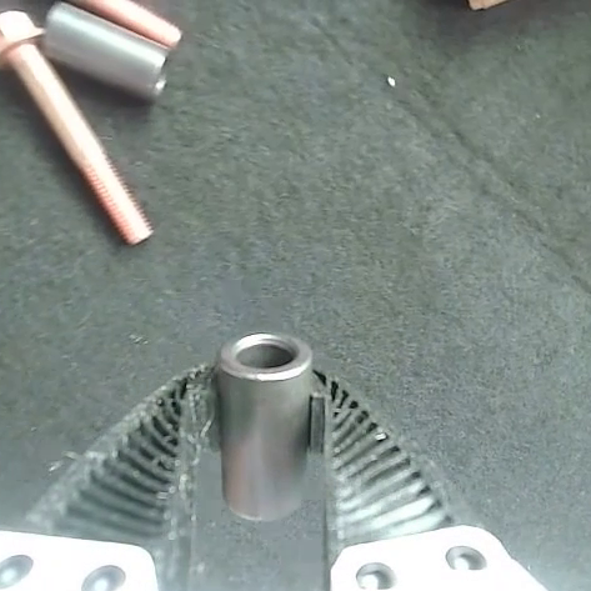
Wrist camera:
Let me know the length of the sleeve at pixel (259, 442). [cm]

4.3 cm

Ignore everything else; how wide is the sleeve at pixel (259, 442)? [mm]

20 mm

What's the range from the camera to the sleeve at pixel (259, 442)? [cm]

11.9 cm

